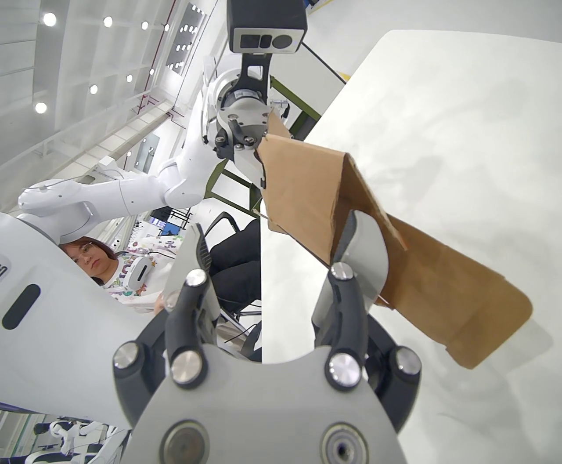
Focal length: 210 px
> For pixel (166, 180) and pixel (452, 364), which is farther from the camera?
Pixel (166, 180)
> Which of pixel (456, 145) or pixel (111, 152) is the shorter distance from the camera?
Pixel (456, 145)
> Is pixel (150, 350) farther from the camera than pixel (203, 18)? Write 1 for yes and 0 for no.
0
> Give the depth of pixel (383, 324) relative to the camera.
235 mm
> how far is it pixel (203, 18) to pixel (452, 364)
7287 mm
> What is the distance between pixel (150, 350) and pixel (456, 145), measured point to point?
339 mm
> Straight-line distance, pixel (383, 324) to pixel (111, 152)?
6512 mm
